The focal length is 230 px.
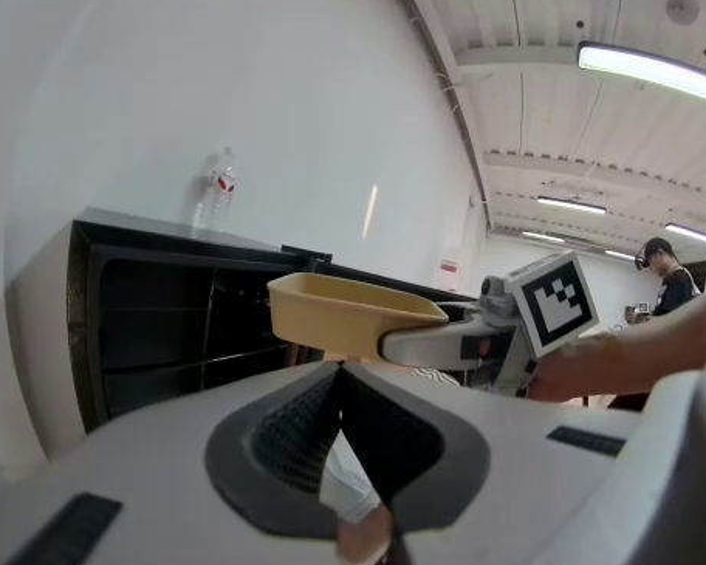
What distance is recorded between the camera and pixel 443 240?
2.67 m

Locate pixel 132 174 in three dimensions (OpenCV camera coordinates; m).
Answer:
(-0.495, -0.229, 0.359)

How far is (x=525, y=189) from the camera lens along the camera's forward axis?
367.1 centimetres

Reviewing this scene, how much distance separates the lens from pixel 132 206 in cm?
38.6

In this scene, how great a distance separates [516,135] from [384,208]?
8.238 ft

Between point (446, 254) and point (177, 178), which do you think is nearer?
point (177, 178)

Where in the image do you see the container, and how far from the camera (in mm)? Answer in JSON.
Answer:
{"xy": [346, 313], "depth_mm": 189}

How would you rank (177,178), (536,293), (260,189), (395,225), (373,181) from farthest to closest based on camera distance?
1. (395,225)
2. (373,181)
3. (260,189)
4. (177,178)
5. (536,293)

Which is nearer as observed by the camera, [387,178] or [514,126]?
[387,178]

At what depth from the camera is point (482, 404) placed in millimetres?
71

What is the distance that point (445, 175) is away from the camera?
2.17 metres

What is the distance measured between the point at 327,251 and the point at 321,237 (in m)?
0.08

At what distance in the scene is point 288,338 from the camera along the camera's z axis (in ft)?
0.67

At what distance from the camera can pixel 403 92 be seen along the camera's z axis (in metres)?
1.16

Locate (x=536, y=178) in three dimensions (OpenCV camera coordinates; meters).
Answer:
(3.092, -1.611, 3.133)

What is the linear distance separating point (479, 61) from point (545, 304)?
2.20 m

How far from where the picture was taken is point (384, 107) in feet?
3.43

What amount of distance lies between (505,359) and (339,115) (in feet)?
3.31
